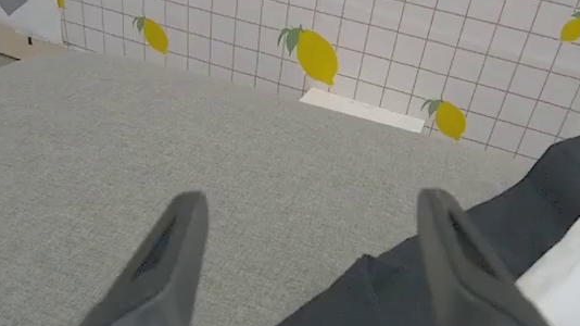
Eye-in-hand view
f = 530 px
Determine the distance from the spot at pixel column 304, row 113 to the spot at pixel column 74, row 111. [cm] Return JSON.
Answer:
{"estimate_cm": 17.5}
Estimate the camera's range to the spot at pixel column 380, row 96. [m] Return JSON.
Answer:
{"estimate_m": 0.925}
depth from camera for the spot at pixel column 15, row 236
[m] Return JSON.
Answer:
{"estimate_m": 0.279}
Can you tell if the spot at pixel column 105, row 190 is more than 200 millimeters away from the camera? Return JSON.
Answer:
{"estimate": true}
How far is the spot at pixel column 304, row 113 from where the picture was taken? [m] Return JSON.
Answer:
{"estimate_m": 0.432}
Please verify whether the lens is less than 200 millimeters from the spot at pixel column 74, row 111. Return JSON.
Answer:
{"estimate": false}
